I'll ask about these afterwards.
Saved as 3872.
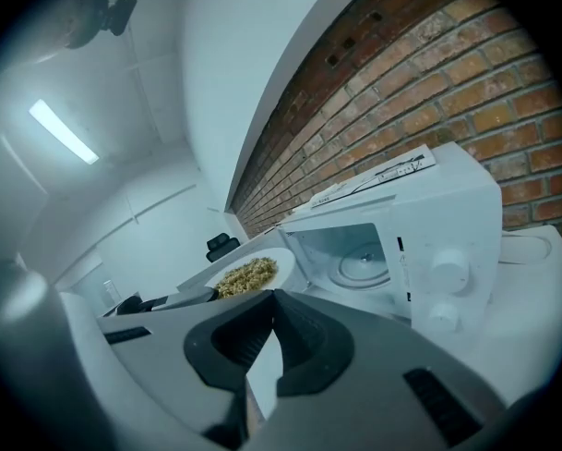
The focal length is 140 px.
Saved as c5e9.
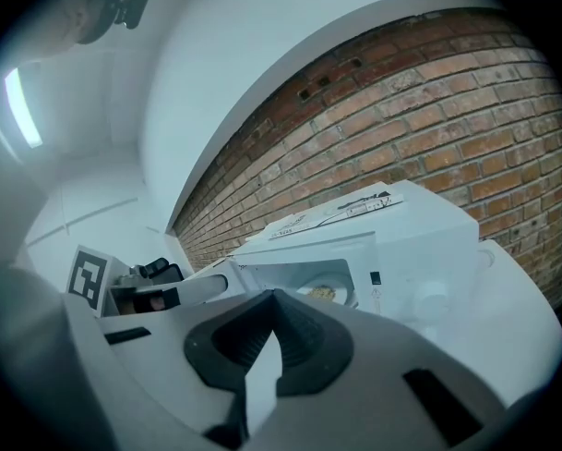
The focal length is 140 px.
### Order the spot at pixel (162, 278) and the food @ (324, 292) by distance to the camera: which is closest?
the food @ (324, 292)

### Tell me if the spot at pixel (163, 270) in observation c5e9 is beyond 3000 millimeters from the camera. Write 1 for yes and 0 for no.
0

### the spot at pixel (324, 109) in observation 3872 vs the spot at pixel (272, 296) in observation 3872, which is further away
the spot at pixel (324, 109) in observation 3872

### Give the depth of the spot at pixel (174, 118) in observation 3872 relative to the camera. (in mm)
1536 millimeters

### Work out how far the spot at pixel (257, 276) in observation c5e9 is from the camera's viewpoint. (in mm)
407 millimeters

